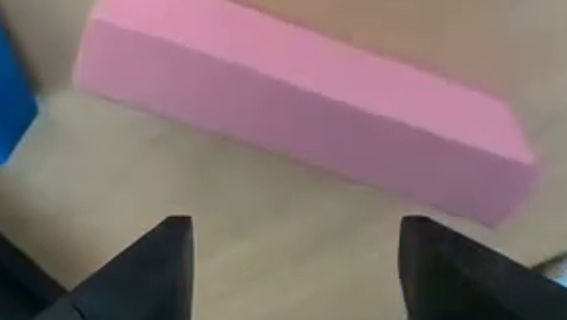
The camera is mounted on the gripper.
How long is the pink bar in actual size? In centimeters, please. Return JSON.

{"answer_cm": 7.6}

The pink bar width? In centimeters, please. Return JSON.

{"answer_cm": 2.3}

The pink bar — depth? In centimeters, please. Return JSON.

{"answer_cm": 10.3}

